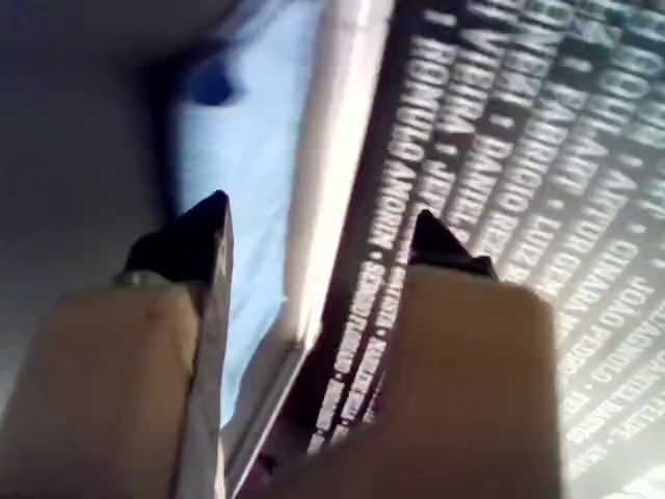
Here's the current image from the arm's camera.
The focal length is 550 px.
Question: Could you check if point (652, 71) is closer to the camera than 66 cm?
A. No
B. Yes
Answer: B

Question: What distance is there between point (606, 73) and point (578, 90)?
A. 2.8 cm
B. 5.6 cm
Answer: A

Question: Depth of point (637, 100) from the viewer?
A. 390.4 cm
B. 49.9 cm
C. 99.1 cm
D. 196.7 cm
Answer: B

Question: Is point (578, 90) less than 39 cm from the camera?
A. Yes
B. No
Answer: B

Question: Say the depth of point (606, 73).
A. 49.4 cm
B. 32.3 cm
Answer: A

Question: If I'm looking through this camera, how far away is point (647, 123)?
A. 50.9 cm
B. 104.1 cm
Answer: A

Question: What's the depth of point (580, 41) in this frame?
A. 48.3 cm
B. 80.7 cm
Answer: A

Question: Q: distance between point (652, 71) and point (637, 100)?
Answer: 2.9 cm

